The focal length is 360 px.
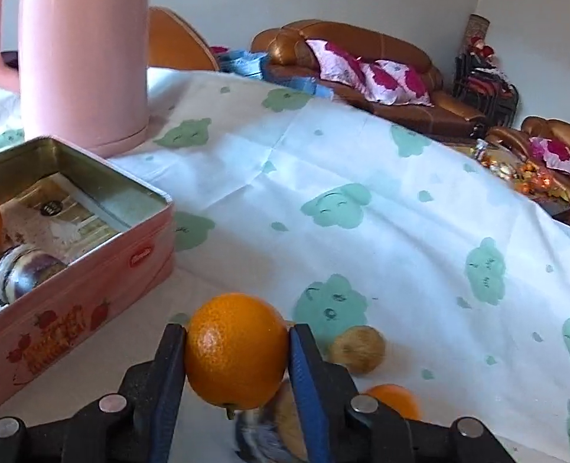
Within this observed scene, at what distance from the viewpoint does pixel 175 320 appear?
181 mm

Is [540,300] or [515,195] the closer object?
[540,300]

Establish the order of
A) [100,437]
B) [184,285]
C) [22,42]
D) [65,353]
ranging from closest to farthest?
1. [100,437]
2. [65,353]
3. [184,285]
4. [22,42]

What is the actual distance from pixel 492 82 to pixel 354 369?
3980 millimetres

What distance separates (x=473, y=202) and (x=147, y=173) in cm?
29.2

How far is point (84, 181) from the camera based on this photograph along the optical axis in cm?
23.3

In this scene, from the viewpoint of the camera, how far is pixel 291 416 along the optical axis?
0.116 metres

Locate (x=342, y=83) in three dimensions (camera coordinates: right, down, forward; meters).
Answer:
(0.387, -0.932, 2.153)

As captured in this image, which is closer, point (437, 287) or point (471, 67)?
point (437, 287)

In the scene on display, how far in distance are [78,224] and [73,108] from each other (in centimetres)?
12.5

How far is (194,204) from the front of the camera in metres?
0.265

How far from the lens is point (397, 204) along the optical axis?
1.015ft

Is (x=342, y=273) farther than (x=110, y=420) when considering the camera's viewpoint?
Yes

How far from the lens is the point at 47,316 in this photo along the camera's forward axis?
0.127 m

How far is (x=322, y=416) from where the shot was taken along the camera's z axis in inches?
2.94

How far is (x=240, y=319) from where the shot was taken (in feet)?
0.357

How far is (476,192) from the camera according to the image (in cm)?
30.4

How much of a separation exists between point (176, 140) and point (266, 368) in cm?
30.0

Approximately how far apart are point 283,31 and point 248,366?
2644 mm

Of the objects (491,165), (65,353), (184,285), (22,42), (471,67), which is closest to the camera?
(65,353)

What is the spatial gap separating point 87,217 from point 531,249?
1.221 feet

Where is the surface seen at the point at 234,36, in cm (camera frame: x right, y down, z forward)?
(-32.3, -141.4, 234.7)

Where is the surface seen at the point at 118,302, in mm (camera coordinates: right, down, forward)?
(-85, 37, 171)
